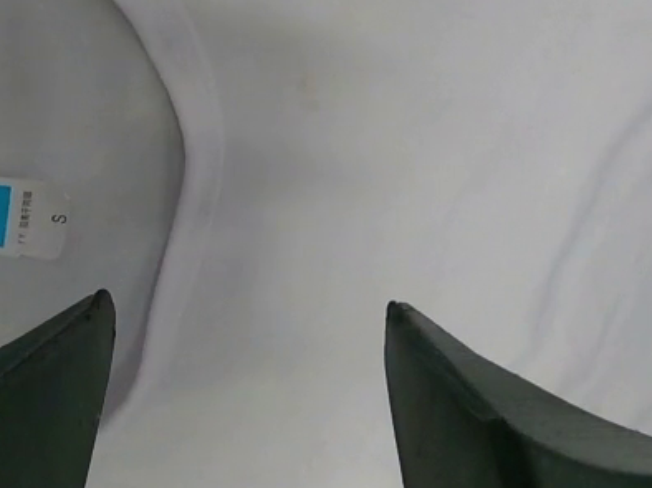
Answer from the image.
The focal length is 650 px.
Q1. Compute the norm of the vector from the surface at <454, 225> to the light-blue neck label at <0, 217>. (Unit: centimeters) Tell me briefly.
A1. Somewhere around 17.7 centimetres.

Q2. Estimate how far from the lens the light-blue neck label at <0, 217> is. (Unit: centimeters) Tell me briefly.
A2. Maybe 17.7 centimetres.

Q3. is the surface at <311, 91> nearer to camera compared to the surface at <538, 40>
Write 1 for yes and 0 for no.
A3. 1

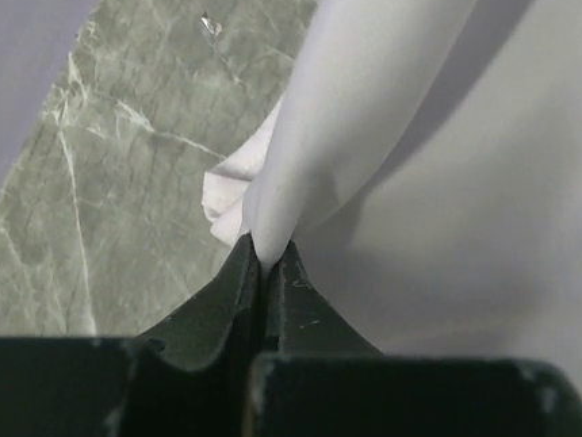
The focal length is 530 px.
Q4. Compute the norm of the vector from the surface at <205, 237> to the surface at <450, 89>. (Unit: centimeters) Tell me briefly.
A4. Somewhere around 12.1 centimetres.

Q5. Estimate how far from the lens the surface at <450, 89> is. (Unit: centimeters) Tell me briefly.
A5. Maybe 17.2 centimetres.

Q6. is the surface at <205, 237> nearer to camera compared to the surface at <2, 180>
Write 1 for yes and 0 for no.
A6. 1

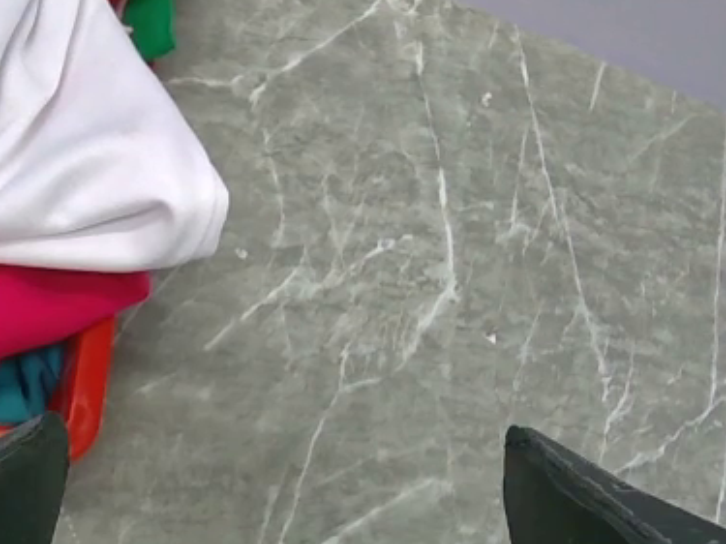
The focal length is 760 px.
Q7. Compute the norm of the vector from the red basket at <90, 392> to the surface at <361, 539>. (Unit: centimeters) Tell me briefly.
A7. Somewhere around 18.5 centimetres.

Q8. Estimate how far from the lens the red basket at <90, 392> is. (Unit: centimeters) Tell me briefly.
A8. Maybe 30.5 centimetres.

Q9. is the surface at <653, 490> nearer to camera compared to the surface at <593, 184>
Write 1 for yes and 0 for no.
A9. 1

